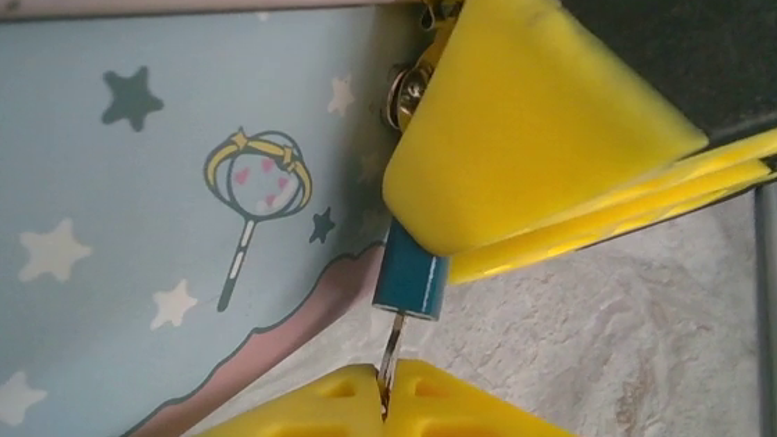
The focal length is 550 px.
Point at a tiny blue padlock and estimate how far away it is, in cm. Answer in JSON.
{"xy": [414, 276], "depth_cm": 8.9}
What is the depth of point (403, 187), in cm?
8.3
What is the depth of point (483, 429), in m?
0.071
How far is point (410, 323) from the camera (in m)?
0.214
